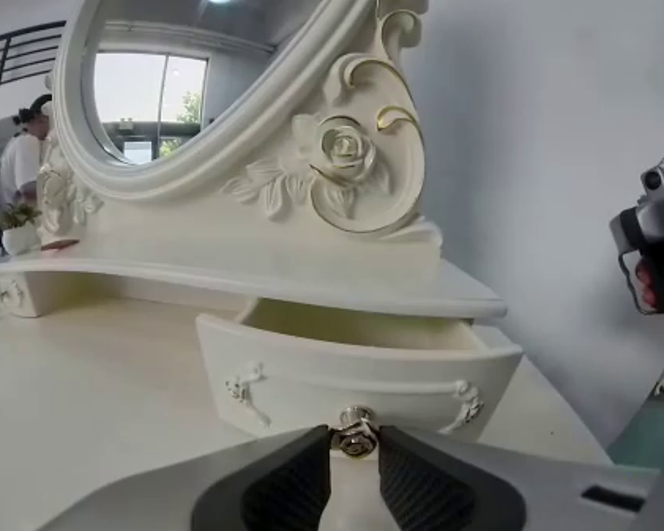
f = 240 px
Estimate the distance from the camera to the spot at pixel (x=316, y=221). Answer: 25.3 centimetres
Quick one: the spot at pixel (x=434, y=498) or the spot at pixel (x=484, y=273), which is farther out from the camera? Answer: the spot at pixel (x=484, y=273)
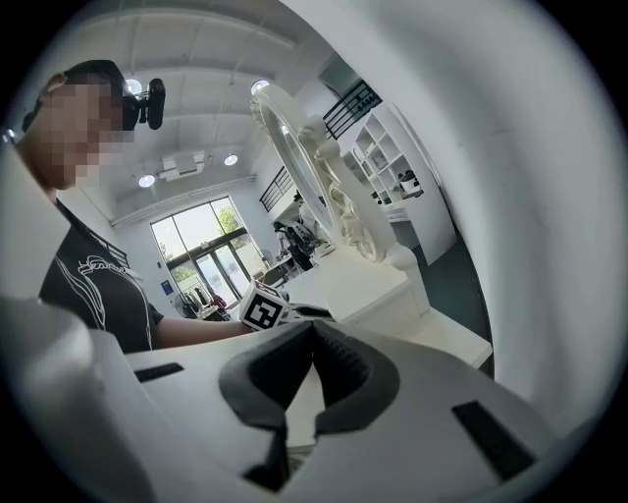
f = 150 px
Estimate the distance from the camera to the spot at pixel (x=242, y=273). Answer: 542.1 centimetres
Quick one: the spot at pixel (x=354, y=363) or the spot at pixel (x=180, y=280), which is farther out from the camera? Answer: the spot at pixel (x=180, y=280)
